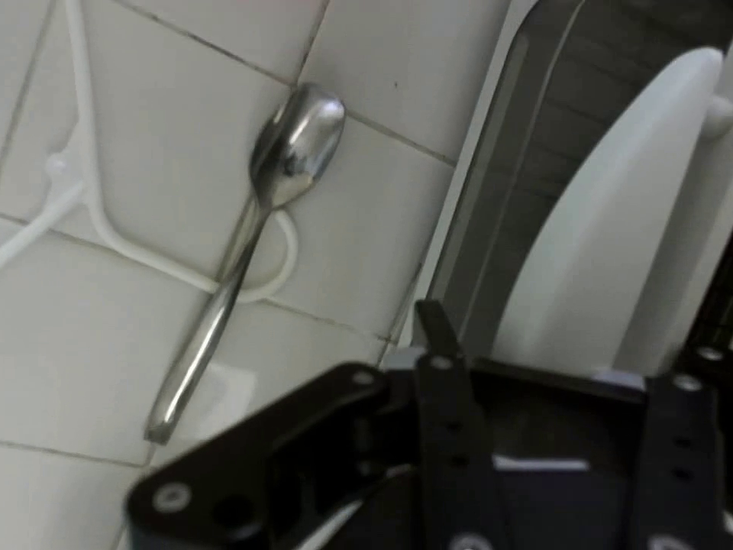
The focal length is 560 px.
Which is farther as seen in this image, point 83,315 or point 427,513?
point 83,315

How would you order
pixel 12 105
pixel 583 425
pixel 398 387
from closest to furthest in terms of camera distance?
pixel 583 425 → pixel 398 387 → pixel 12 105

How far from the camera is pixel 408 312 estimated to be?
33.4 centimetres

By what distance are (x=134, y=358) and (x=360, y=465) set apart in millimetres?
209

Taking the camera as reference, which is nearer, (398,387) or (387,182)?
(398,387)

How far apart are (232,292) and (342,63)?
13.3 cm

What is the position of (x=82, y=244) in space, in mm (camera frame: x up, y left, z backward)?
(15, 139, -268)

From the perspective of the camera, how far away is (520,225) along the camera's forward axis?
27.7 centimetres

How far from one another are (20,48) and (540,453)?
0.264 metres

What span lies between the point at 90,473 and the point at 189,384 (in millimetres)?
73

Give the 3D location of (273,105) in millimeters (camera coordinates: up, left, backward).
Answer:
(87, 48, -285)

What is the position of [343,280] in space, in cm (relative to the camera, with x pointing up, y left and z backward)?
(-0.3, 1.3, -32.6)

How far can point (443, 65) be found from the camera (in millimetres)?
314

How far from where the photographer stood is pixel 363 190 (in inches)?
12.43

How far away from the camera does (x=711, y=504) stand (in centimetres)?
8.0

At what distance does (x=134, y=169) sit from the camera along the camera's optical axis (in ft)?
0.878

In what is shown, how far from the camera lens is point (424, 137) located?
321mm

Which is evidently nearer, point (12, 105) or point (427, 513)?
point (427, 513)

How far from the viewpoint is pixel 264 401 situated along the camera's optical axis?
1.075ft

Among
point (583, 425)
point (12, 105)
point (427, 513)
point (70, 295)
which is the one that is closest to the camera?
point (427, 513)

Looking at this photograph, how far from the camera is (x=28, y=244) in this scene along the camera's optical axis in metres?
0.259

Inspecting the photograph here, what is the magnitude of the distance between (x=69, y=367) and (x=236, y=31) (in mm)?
189

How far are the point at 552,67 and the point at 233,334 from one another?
0.209 meters
